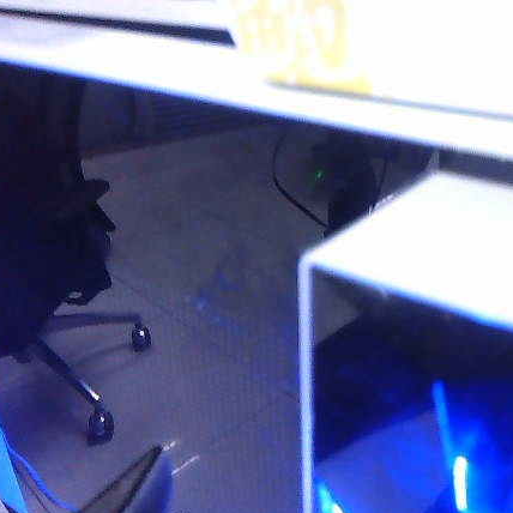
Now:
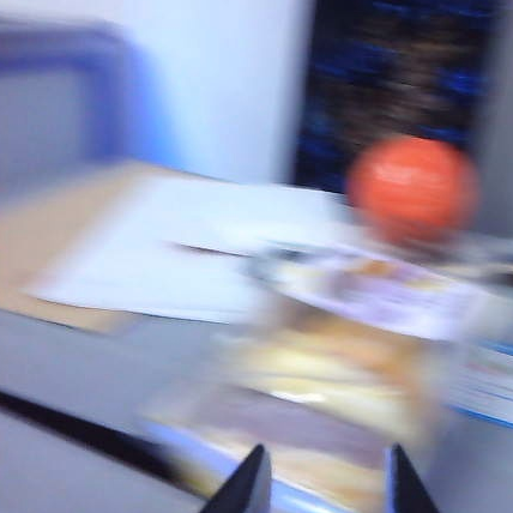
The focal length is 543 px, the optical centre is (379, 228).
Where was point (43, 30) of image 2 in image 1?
out of view
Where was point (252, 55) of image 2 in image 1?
out of view
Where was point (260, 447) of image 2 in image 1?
on the gripper
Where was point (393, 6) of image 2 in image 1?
out of view
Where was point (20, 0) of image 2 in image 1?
out of view
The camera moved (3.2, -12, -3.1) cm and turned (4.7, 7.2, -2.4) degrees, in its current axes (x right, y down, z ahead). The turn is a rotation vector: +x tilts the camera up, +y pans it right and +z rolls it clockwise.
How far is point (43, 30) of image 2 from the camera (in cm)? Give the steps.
Match in image 1: out of view, so can't triangulate
Estimated depth ≈ 62.2 cm
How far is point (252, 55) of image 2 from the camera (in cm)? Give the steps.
Match in image 1: out of view, so can't triangulate
Estimated depth ≈ 73.7 cm
